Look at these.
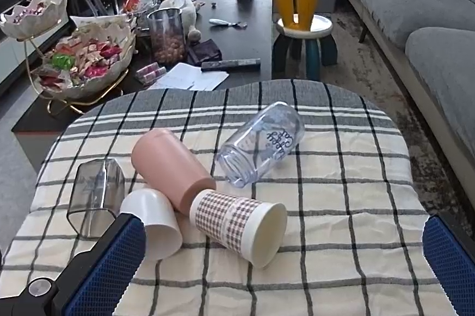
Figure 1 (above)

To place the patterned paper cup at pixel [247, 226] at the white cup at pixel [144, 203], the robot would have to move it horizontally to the left in the image.
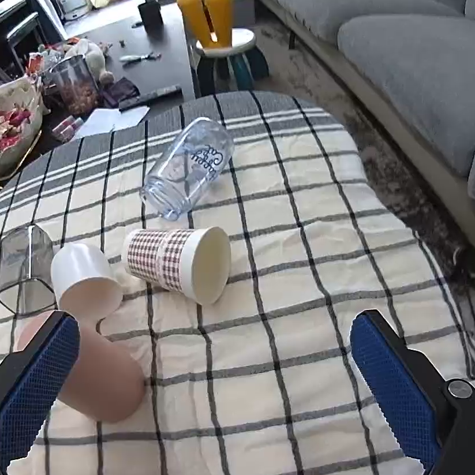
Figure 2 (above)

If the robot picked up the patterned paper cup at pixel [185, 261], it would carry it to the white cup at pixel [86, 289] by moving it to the left in the frame.
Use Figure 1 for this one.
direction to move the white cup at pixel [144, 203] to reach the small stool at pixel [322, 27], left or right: right
